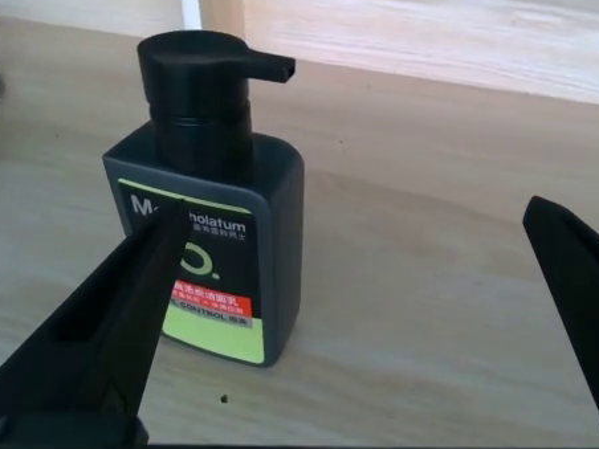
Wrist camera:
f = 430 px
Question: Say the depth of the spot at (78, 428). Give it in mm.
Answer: 62 millimeters

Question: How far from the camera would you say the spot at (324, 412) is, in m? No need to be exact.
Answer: 0.18 meters

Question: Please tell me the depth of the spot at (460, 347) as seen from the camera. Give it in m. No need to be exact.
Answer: 0.21 meters

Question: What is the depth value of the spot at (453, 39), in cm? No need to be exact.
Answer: 42 centimeters

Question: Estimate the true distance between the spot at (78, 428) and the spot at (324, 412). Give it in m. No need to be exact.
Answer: 0.14 meters

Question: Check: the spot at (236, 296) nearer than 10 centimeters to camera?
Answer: No

